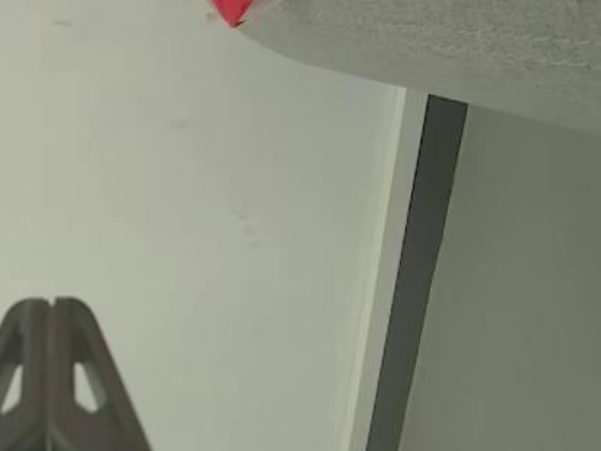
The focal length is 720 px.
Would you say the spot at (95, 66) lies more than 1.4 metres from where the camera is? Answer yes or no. No.
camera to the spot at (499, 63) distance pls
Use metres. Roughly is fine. 0.25
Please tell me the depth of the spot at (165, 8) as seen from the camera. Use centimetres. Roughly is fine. 60
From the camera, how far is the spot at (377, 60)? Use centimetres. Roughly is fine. 32
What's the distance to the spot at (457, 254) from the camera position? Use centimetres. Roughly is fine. 77
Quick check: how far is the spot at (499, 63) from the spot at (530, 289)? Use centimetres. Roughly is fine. 47
